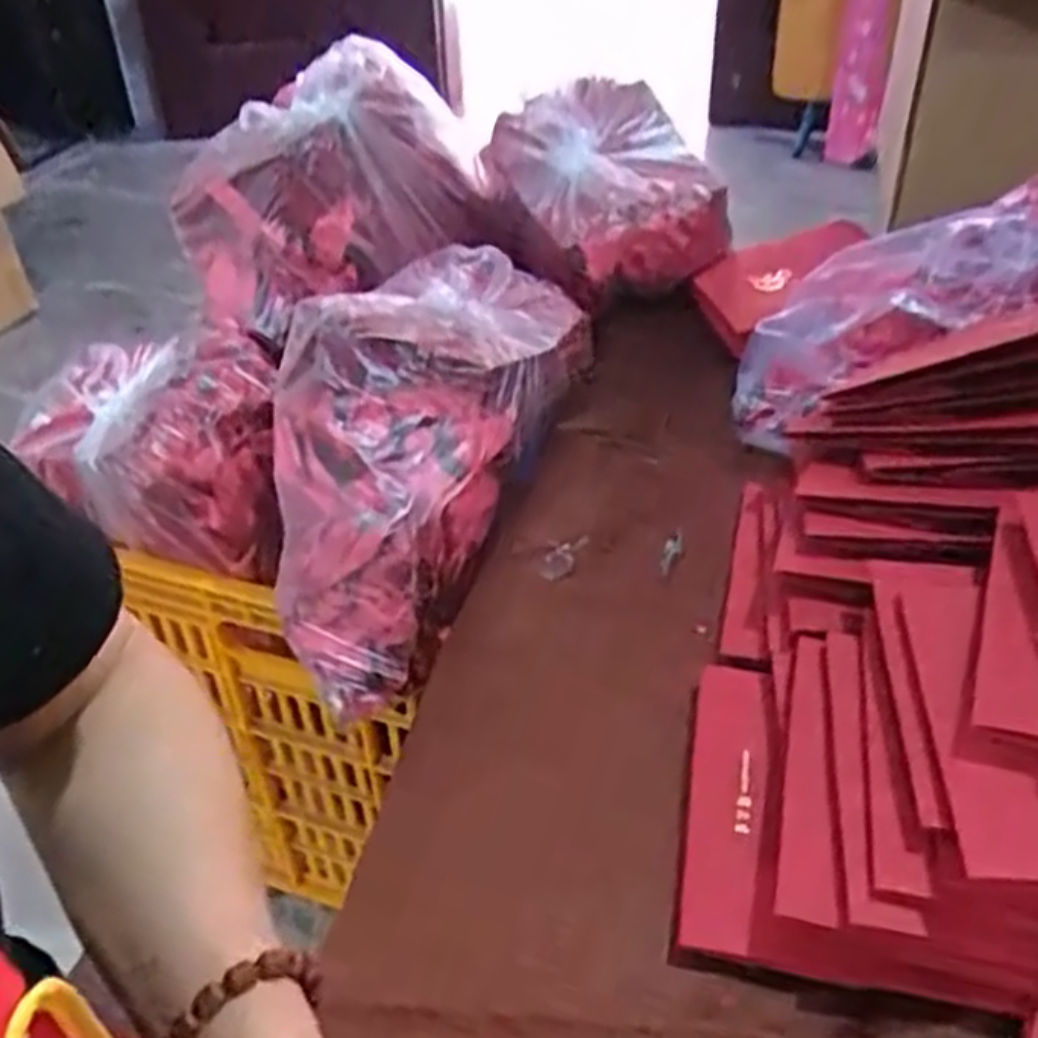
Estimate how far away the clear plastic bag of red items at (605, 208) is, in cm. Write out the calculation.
Edges: (557, 88), (660, 293)
Real size ≈ 17.9 cm
Apparent size = √((660 - 557)² + (293 - 88)²) = 229 px
Focal length ≈ 1010 px
Distance from the camera = focal length × real size / apparent size = 1010 × 17.9 / 229 = 78.9 cm
